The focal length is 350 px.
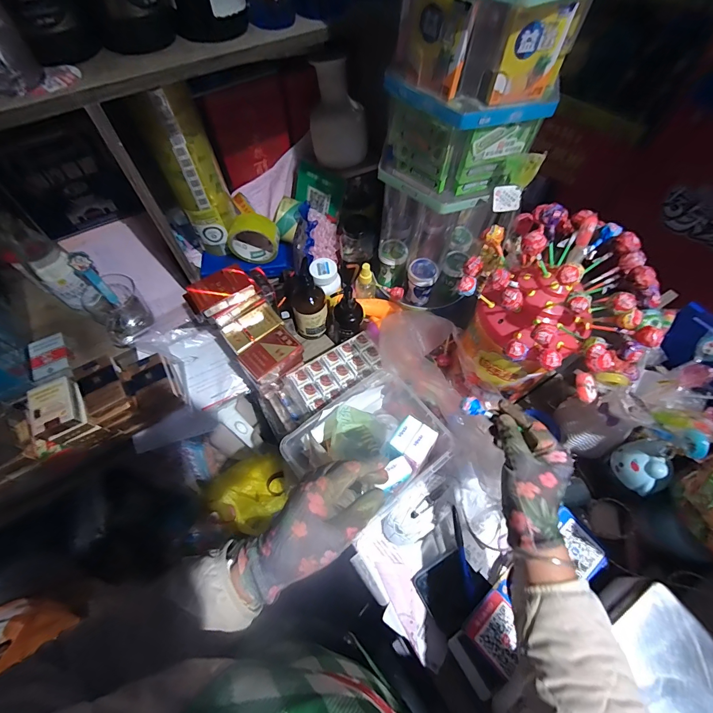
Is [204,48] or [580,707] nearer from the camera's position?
[580,707]

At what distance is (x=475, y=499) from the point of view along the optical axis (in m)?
0.53

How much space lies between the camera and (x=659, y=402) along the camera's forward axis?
1.545 ft

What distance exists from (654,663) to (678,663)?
2.2 centimetres

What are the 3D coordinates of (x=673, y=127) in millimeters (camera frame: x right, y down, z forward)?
(1183, -853, 1320)

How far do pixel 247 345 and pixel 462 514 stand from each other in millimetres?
417

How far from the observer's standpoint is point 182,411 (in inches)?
23.10

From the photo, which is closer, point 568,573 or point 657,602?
point 568,573

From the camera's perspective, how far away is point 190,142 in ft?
1.75

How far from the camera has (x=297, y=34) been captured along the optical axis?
0.44 metres

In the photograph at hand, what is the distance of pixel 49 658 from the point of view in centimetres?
29.8

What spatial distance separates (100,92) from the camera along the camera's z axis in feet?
1.22

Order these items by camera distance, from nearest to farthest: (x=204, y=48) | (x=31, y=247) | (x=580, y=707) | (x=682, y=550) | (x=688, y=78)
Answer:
(x=580, y=707) → (x=204, y=48) → (x=682, y=550) → (x=31, y=247) → (x=688, y=78)

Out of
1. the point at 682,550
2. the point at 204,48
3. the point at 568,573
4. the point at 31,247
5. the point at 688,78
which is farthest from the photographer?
the point at 688,78

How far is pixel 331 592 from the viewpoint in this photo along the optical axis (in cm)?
58.6

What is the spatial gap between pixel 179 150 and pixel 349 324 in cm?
36.5

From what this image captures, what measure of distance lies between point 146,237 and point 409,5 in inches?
23.28

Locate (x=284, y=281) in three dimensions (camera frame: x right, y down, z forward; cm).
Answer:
(-14.6, -15.2, 71.3)

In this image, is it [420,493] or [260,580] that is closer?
[260,580]

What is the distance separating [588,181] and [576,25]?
1.65 meters

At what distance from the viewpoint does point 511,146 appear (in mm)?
423

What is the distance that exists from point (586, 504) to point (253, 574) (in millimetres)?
493

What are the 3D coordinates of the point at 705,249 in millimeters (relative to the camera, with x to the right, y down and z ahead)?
(1440, -441, 1462)
